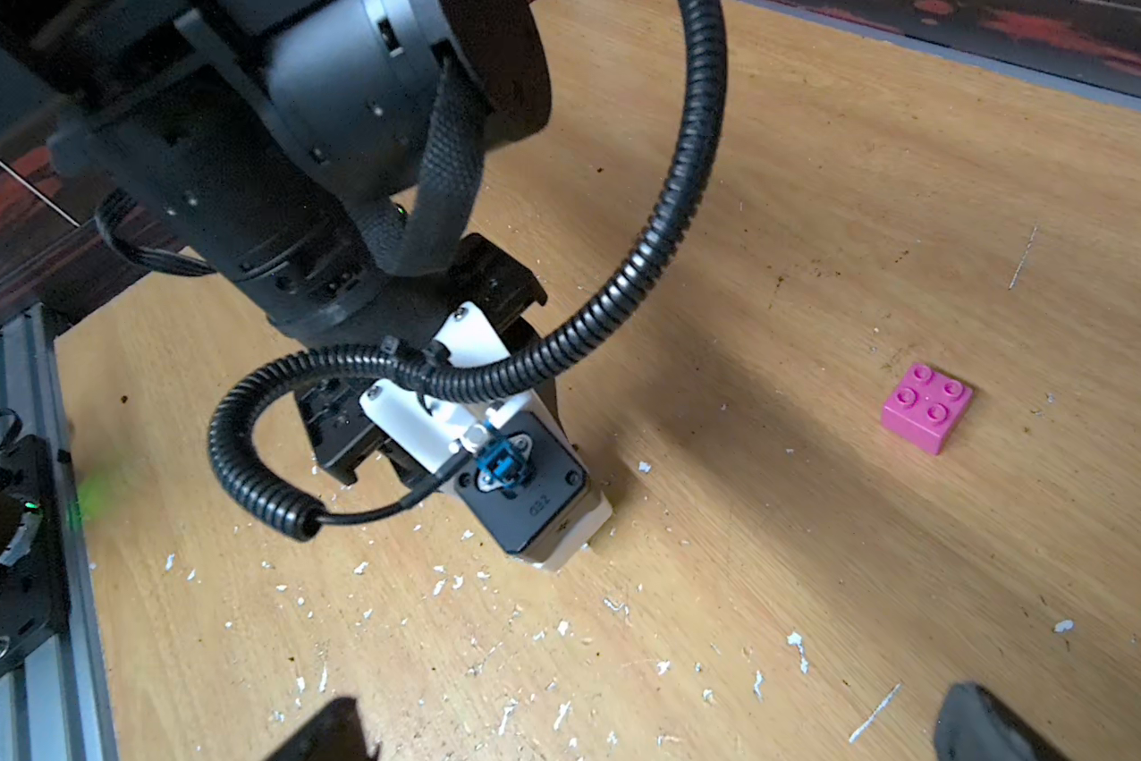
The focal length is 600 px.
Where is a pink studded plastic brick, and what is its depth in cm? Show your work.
Pixel: (927, 402)
Edge pixels: (906, 438), (944, 375)
Apparent size = sqrt((944 - 906)**2 + (438 - 375)**2) = 74 px
True size ~ 3.6 cm
Depth = focal length * true size / apparent size = 600 * 3.6 / 74 = 29.2 cm
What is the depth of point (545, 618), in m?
0.313
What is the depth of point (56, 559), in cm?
41.9
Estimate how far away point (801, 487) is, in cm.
31.6
